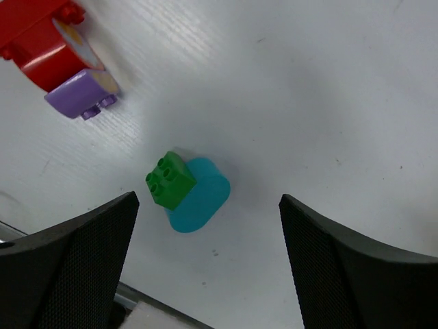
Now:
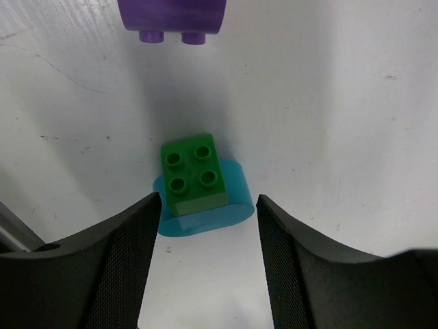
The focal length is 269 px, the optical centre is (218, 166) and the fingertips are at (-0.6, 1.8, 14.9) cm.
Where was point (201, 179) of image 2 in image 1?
[163, 175]
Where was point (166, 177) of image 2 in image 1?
[150, 187]
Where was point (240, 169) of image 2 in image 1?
[207, 161]
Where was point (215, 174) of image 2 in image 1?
[169, 168]
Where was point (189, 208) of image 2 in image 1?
[172, 198]
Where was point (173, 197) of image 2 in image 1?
[156, 197]
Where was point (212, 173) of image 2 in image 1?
[168, 168]
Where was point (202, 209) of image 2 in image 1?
[183, 194]
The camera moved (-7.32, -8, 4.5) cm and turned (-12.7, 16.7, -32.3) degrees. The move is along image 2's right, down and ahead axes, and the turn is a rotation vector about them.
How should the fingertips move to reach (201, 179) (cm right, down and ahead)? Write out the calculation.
Match in image 1: (163, 175)
Lens distortion: small
Corrected for the turn = (163, 175) rotated by (12.7, -16.7, 32.3) degrees = (97, 56)
Shift in y = 56 − 179 = -123 px
Pixels from centre = 56 − 166 = -110 px
Depth = (focal length × move down − pixels from centre × move ahead) ÷ shift = (269 × (-8) − (-110) × 4.5) ÷ (-123) = (-2152 − (-495)) ÷ (-123) = -1657 ÷ (-123) = 13.5 cm
Right of the camera = (x − centre x) × depth ÷ focal length = (201 − 218) × 13.5 ÷ 269 = -0.9 cm
Down from the camera = (y − centre y) × depth ÷ focal length = (179 − 166) × 13.5 ÷ 269 = 0.7 cm
Offset = (right, down, depth) − fingertips = (-0.9, 0.7, 13.5) − (-0.6, 1.8, 14.9) = (-0.3, -1.1, -1.4) cm
Between the fingers? no
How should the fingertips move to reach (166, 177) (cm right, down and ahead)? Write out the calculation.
Match in image 1: (150, 187)
Lens distortion: small
Corrected for the turn = (150, 187) rotated by (12.7, -16.7, 32.3) degrees = (75, 59)
Shift in y = 59 − 177 = -118 px
Pixels from centre = 59 − 166 = -107 px
Depth = (focal length × move down − pixels from centre × move ahead) ÷ shift = (269 × (-8) − (-107) × 4.5) ÷ (-118) = (-2152 − (-481.5)) ÷ (-118) = -1670.5 ÷ (-118) = 14.2 cm
Right of the camera = (x − centre x) × depth ÷ focal length = (166 − 218) × 14.2 ÷ 269 = -2.7 cm
Down from the camera = (y − centre y) × depth ÷ focal length = (177 − 166) × 14.2 ÷ 269 = 0.6 cm
Offset = (right, down, depth) − fingertips = (-2.7, 0.6, 14.2) − (-0.6, 1.8, 14.9) = (-2.1, -1.2, -0.7) cm
Between the fingers? maybe
